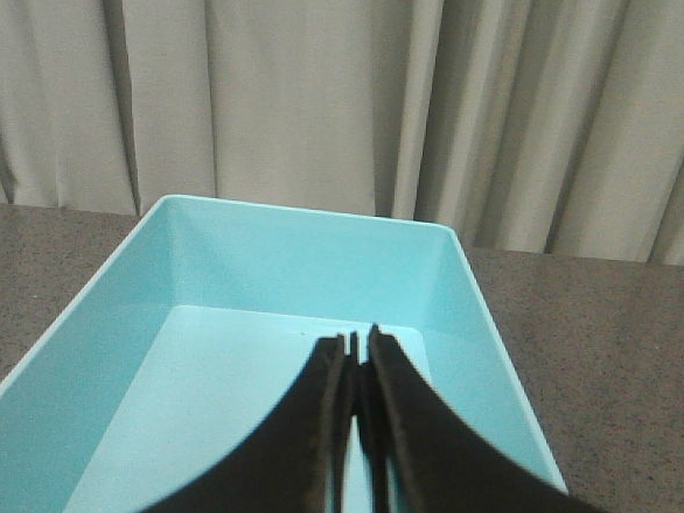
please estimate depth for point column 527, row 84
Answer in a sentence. Point column 527, row 84 has a depth from the camera of 65.6 cm.
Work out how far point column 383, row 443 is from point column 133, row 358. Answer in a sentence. Measured in 3D, the distance from point column 383, row 443 to point column 133, row 358 is 36.0 cm.
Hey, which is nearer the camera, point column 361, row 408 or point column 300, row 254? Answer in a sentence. The nearer to the camera, of point column 361, row 408 and point column 300, row 254, is point column 361, row 408.
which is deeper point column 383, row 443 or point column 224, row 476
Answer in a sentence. Of the pair point column 383, row 443 and point column 224, row 476, the one farther out is point column 383, row 443.
